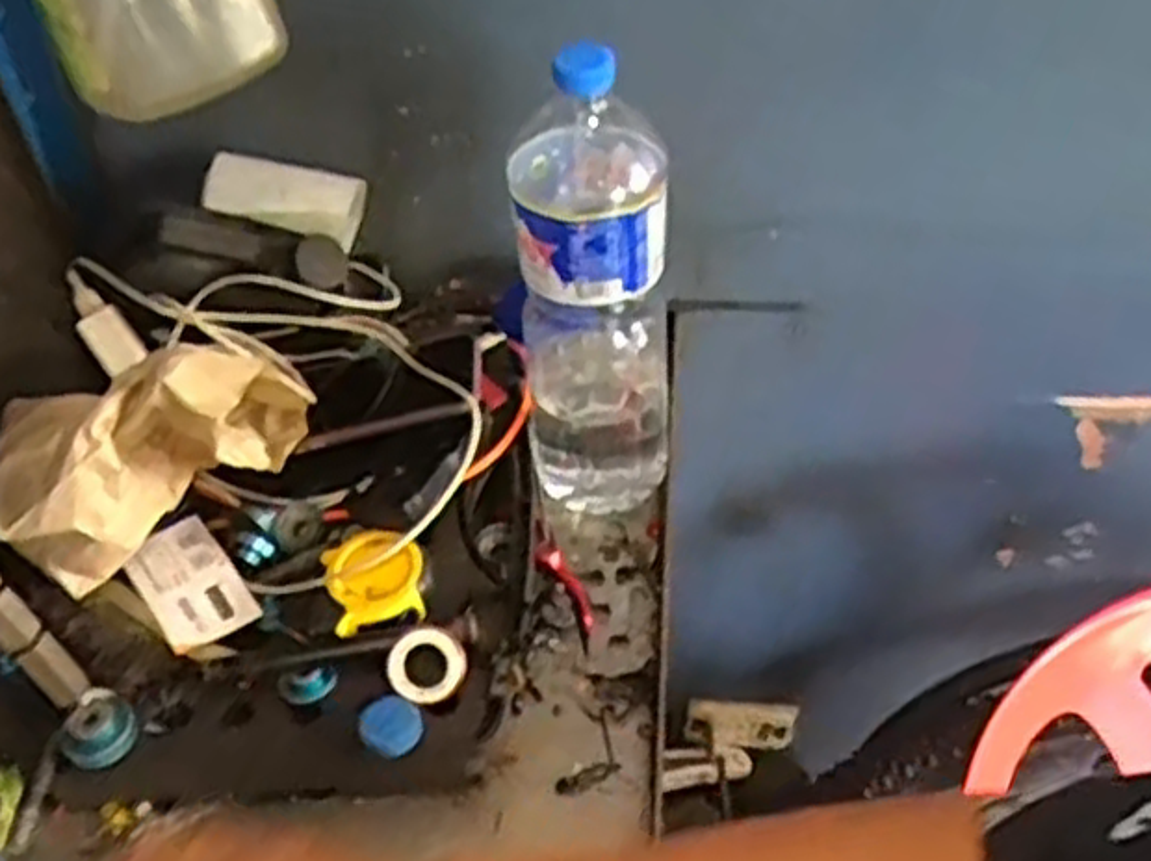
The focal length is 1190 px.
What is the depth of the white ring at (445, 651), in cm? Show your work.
Endpoints: (385, 665), (467, 665)
Real size ≈ 4.3 cm
Size in pixels = 467 - 385 = 82 px
Depth = focal length × real size / size in pixels = 1190 × 4.3 / 82 = 62.4 cm
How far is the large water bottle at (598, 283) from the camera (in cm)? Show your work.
Endpoints: (588, 41), (585, 528)
Real size ≈ 29.5 cm
Size in pixels = √((588 - 585)² + (528 - 41)²) = 487 px
Depth = focal length × real size / size in pixels = 1190 × 29.5 / 487 = 72.1 cm
